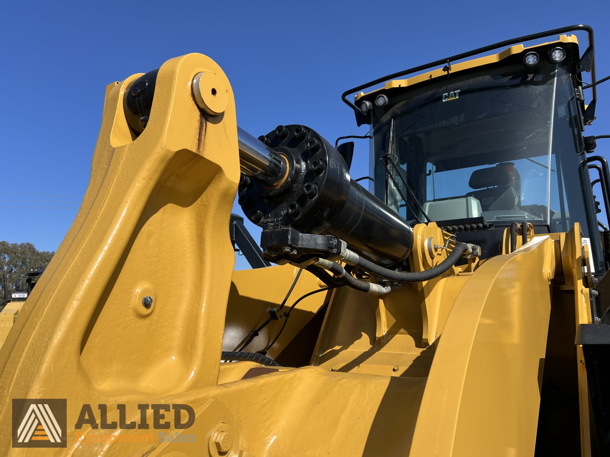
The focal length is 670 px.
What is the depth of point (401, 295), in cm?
327.6
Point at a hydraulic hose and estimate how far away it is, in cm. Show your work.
Position in the image: (414, 274)
Opposite edges: (363, 269), (469, 247)
Span in pixels = √((469 - 363)² + (269 - 247)²) = 108 px
Actual span ≈ 46.3 cm
Depth = focal length · actual span / span in pixels = 670 · 46.3 / 108 = 287.2 cm
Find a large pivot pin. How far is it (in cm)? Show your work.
Position in the image: (210, 93)
Opposite edges: (200, 72), (219, 113)
Span in pixels = √((219 - 200)² + (113 - 72)²) = 45 px
Actual span ≈ 14.2 cm
Depth = focal length · actual span / span in pixels = 670 · 14.2 / 45 = 211.4 cm
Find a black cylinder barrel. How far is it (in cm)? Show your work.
Position in the image: (325, 200)
Opposite edges: (265, 136), (409, 252)
Span in pixels = √((409 - 265)² + (252 - 136)²) = 185 px
Actual span ≈ 69.1 cm
Depth = focal length · actual span / span in pixels = 670 · 69.1 / 185 = 250.3 cm
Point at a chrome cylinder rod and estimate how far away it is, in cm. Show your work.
Position in the image: (260, 160)
Opposite edges: (237, 125), (279, 181)
Span in pixels = √((279 - 237)² + (181 - 125)²) = 70 px
Actual span ≈ 24.7 cm
Depth = focal length · actual span / span in pixels = 670 · 24.7 / 70 = 236.4 cm
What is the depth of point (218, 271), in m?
2.17
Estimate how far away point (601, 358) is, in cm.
259.8
